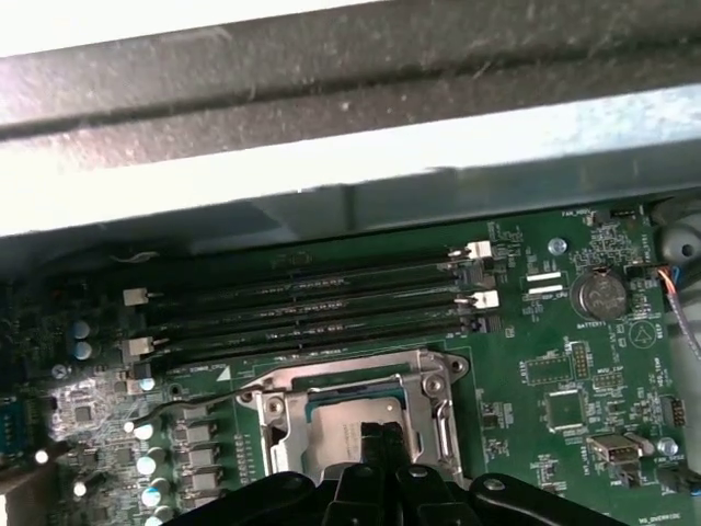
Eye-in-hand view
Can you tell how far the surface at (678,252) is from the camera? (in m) It's roughly 0.207 meters from the lens.
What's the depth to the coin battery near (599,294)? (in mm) Roughly 187 millimeters.
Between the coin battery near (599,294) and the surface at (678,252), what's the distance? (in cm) The distance is about 5.7 centimeters.
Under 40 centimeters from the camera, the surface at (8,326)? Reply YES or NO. YES
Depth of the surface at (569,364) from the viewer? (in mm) I'd estimate 193 millimeters.
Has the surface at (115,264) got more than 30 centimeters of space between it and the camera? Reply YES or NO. NO
